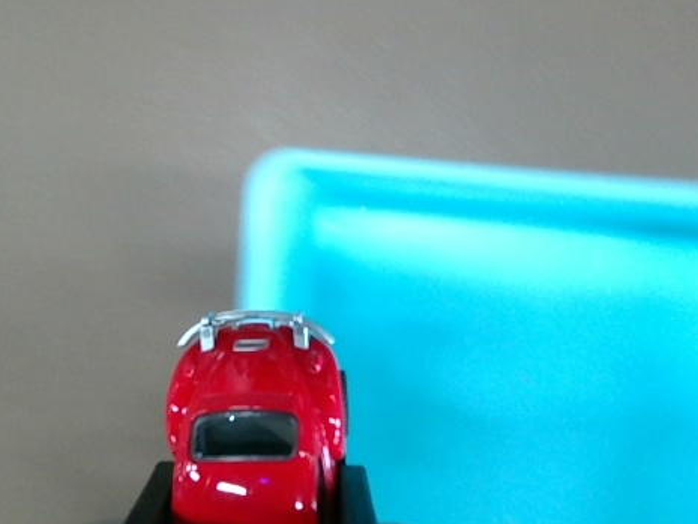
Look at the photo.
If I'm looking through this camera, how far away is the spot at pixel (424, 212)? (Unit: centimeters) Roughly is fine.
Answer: I'd estimate 28 centimetres.
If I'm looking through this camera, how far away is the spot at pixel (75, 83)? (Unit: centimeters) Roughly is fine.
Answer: I'd estimate 28 centimetres.
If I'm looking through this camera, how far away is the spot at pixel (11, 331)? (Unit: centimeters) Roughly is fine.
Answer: I'd estimate 29 centimetres.
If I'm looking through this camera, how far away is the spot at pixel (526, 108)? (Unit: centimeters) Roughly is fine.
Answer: I'd estimate 27 centimetres.
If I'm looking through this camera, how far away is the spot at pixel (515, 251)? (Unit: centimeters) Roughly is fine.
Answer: I'd estimate 28 centimetres.
